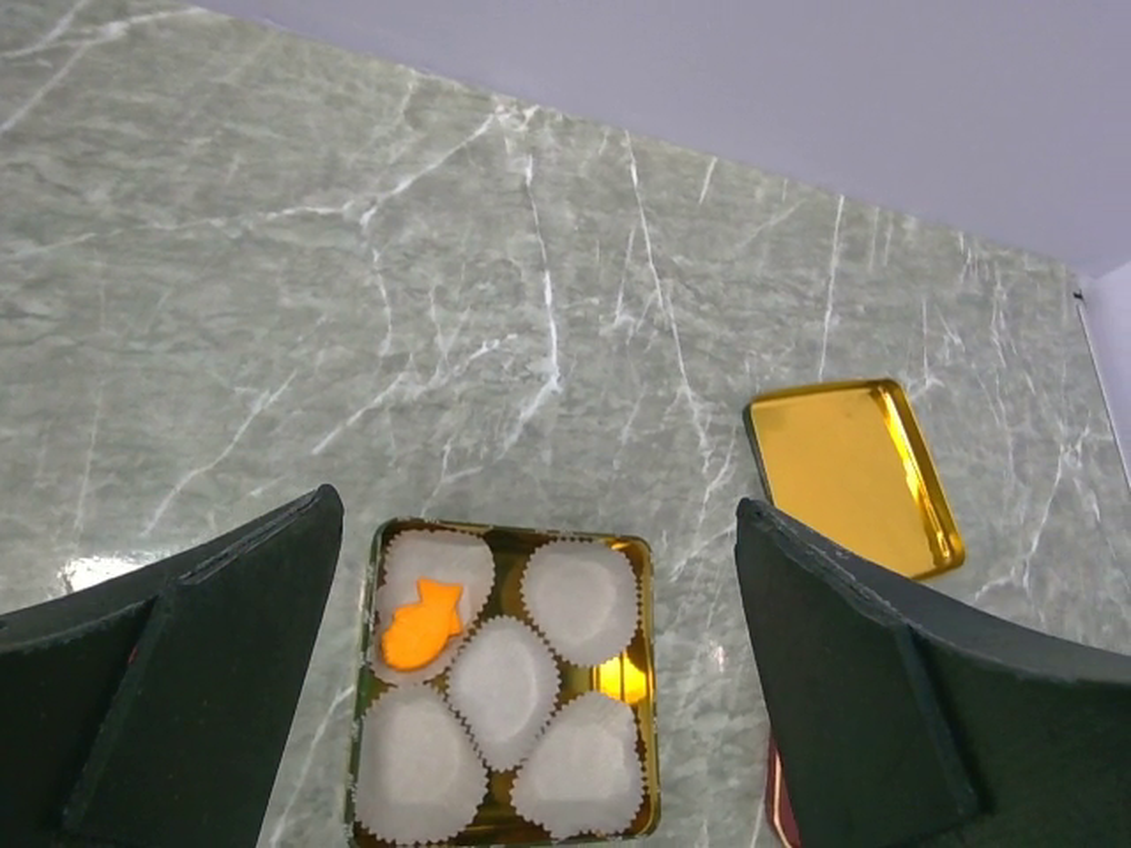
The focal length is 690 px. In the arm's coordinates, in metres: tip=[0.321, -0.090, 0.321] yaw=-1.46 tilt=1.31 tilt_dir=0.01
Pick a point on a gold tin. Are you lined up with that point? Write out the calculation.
Gold tin: pixel (626, 675)
Where the gripper would land if lowered vertically: (377, 638)
Gap right in the picture ≈ 0.153 m
Gap up in the picture ≈ -0.013 m
Picture right, in the arm's axes = (cos(yaw), sin(yaw)) = (cos(-1.46), sin(-1.46)) = (0.111, -0.994)
Picture up, in the arm's axes = (-sin(yaw), cos(yaw)) = (0.994, 0.111)
Move = gap right · picture right + gap up · picture up = 0.153 · (0.111, -0.994) + (-0.013) · (0.994, 0.111) = (0.004, -0.154) m
Goal = tip + move = (0.321, -0.090) + (0.004, -0.154) = (0.325, -0.244) m
Length of the move = √(0.004² + (-0.154)²) = 0.154 m
Lined up (within 0.02 m)? 0.154 ≥ 0.02, so no
